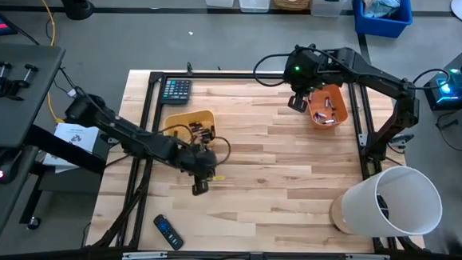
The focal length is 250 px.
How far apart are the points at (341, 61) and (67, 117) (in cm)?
72.2
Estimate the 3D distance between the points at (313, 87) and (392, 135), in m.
0.326
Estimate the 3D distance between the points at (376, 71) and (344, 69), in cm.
9.1
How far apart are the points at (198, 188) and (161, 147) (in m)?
0.194
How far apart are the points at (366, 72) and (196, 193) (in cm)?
61.1
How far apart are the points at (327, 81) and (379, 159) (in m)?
0.479
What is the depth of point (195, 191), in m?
0.821
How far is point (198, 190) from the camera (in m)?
0.817
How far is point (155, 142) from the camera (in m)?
0.719
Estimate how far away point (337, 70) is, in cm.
59.1
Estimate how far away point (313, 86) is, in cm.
70.0
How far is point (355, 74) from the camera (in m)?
0.589
